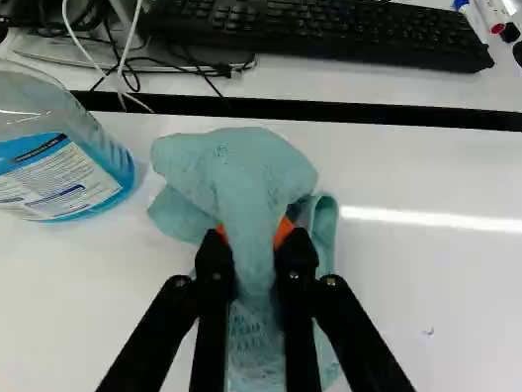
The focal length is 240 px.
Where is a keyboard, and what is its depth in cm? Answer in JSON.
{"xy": [324, 24], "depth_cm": 30.3}
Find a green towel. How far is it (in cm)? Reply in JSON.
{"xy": [233, 166], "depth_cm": 12.9}
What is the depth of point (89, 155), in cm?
18.1
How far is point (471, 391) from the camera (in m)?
0.178
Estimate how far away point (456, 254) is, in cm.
22.1
